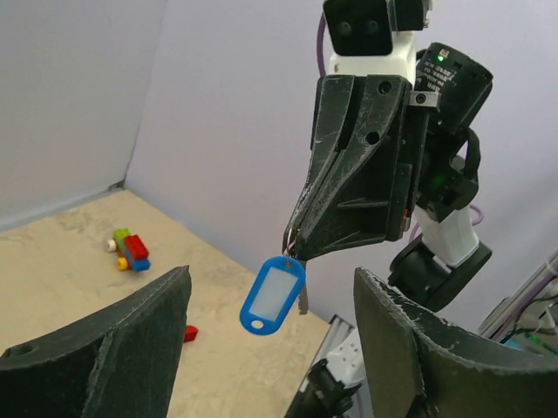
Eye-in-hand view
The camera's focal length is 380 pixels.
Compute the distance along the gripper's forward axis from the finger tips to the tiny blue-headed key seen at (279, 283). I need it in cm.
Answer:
1.2 cm in the pointing direction.
